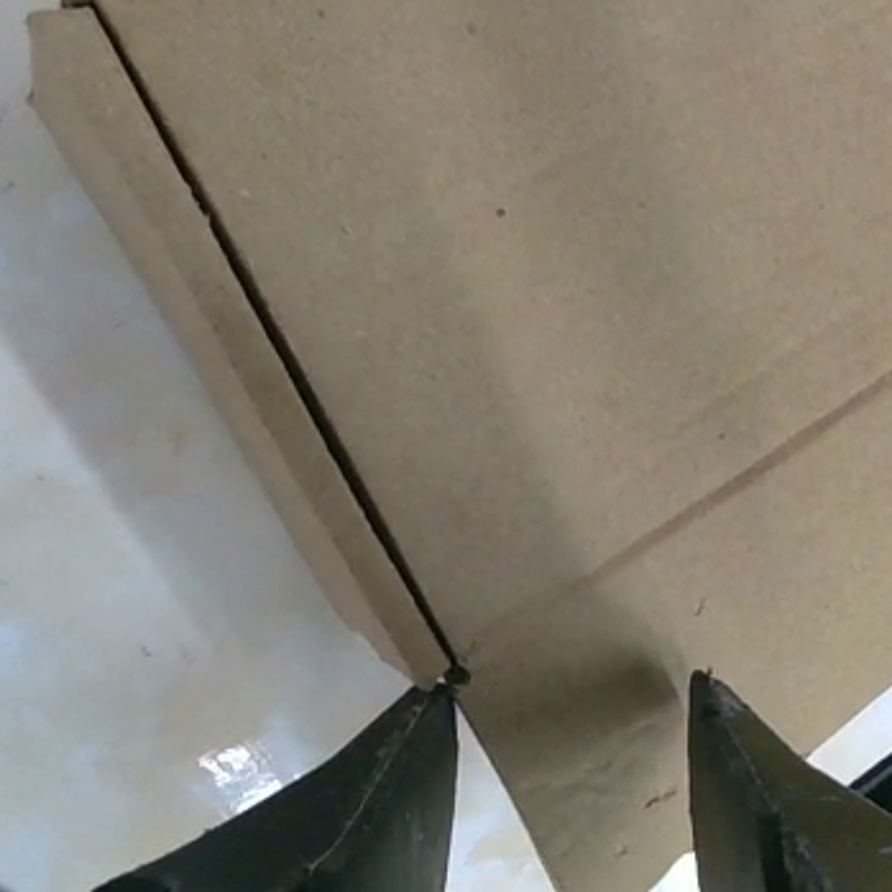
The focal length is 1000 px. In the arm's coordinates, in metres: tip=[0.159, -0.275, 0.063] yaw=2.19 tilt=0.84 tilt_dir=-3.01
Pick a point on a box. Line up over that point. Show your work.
Box: at (642, 318)
Spot straight below the gripper: (568, 705)
Error right in the picture: about 0.011 m
Error up in the picture: about 0.056 m
Picture right, in the arm's axes = (cos(yaw), sin(yaw)) = (cos(2.19), sin(2.19)) = (-0.580, 0.814)
Picture up, in the arm's axes = (-sin(yaw), cos(yaw)) = (-0.814, -0.580)
Move = error right * picture right + error up * picture up = 0.011 * (-0.580, 0.814) + 0.056 * (-0.814, -0.580) = (-0.052, -0.024) m
Goal = tip + move = (0.159, -0.275) + (-0.052, -0.024) = (0.107, -0.299) m
Distance to move = sqrt((-0.052)^2 + (-0.024)^2) = 0.057 m
Lined up already (within 0.02 m)? 0.057 >= 0.02, so no
